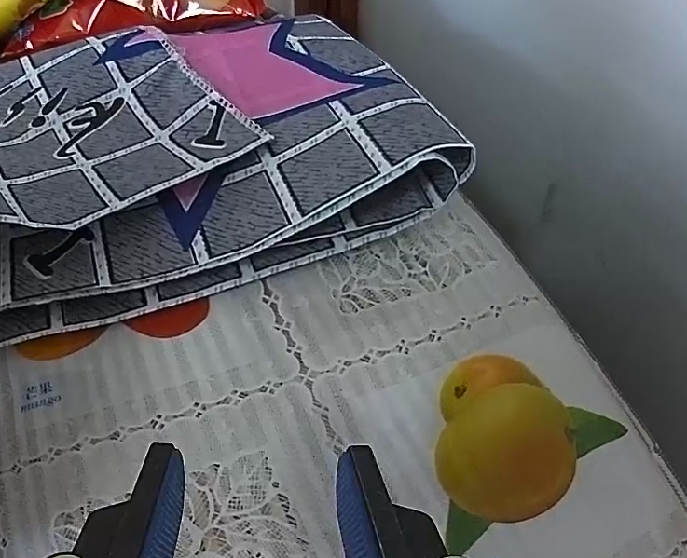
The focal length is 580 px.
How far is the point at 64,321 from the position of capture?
202mm

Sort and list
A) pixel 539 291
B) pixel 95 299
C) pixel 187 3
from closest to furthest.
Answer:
1. pixel 95 299
2. pixel 539 291
3. pixel 187 3

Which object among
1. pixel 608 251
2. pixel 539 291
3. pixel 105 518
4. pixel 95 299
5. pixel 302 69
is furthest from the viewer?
pixel 608 251

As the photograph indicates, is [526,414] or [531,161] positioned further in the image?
[531,161]

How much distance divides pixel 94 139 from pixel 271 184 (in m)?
0.092

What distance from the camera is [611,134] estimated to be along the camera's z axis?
0.323m

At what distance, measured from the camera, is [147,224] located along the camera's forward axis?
224 millimetres

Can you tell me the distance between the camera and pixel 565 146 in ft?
1.191

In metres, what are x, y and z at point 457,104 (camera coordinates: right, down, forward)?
(0.096, -0.142, 0.452)

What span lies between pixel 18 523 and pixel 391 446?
0.130 m

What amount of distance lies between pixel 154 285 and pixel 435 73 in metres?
0.341

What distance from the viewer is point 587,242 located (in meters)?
0.373

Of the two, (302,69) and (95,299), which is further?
(302,69)

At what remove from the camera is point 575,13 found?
12.23 inches

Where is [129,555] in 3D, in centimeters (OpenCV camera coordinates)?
(-3.1, 4.2, 7.5)

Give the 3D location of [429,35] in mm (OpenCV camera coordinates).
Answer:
(77, -206, 455)

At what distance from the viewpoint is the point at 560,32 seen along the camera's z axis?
32.9 centimetres

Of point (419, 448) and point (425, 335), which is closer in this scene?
point (419, 448)

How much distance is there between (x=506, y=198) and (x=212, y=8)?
0.849ft

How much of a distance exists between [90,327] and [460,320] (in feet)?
0.482

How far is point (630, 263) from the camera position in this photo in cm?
34.1

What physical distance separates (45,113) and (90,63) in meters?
0.037

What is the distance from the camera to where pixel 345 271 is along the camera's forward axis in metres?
0.237
